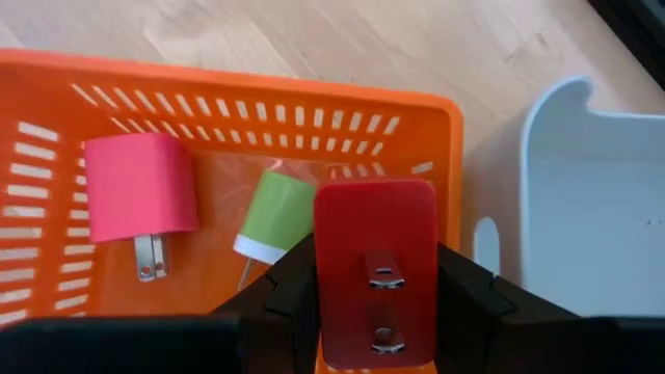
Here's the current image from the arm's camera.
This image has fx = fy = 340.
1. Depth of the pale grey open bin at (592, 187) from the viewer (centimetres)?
17.8 cm
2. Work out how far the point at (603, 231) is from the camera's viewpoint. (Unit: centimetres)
17.6 cm
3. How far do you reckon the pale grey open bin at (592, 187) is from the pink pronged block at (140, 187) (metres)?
0.215 m
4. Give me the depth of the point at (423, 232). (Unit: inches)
3.0 in
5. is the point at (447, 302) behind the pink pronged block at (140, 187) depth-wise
no
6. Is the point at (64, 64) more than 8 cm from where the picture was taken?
yes
